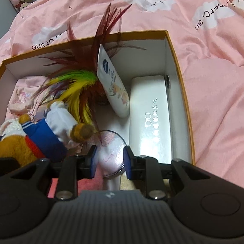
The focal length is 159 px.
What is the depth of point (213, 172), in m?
0.131
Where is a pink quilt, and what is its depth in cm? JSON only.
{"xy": [230, 64], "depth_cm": 20.5}
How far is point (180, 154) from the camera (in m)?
0.142
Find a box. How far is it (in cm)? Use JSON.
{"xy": [177, 69], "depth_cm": 14.4}
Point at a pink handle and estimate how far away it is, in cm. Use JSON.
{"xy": [111, 149], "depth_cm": 21.3}
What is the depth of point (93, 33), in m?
0.386
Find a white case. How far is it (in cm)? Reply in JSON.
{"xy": [151, 117], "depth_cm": 21.2}
